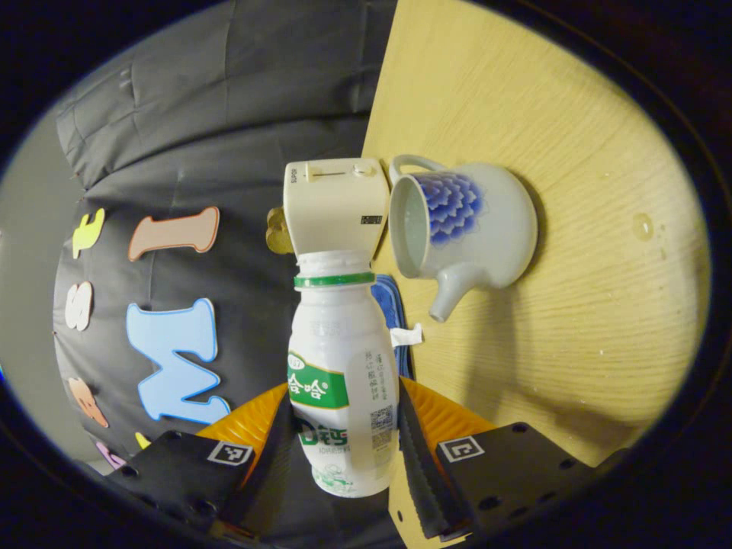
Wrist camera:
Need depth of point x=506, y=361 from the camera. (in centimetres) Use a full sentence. The distance from the camera to point x=506, y=361 is 15.5 centimeters.
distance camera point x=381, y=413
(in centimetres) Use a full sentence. The camera sees point x=381, y=413 at a depth of 9.8 centimeters.
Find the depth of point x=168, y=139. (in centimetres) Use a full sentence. Judging by eye, point x=168, y=139 is 41.1 centimeters from the camera.
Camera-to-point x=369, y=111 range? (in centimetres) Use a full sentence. Along the camera's viewing axis, point x=369, y=111 is 50.4 centimeters out.
